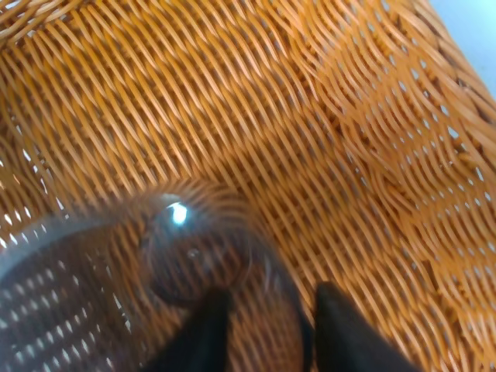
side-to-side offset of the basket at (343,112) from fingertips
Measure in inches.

1.4 in to the right

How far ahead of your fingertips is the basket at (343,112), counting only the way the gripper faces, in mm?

94 mm

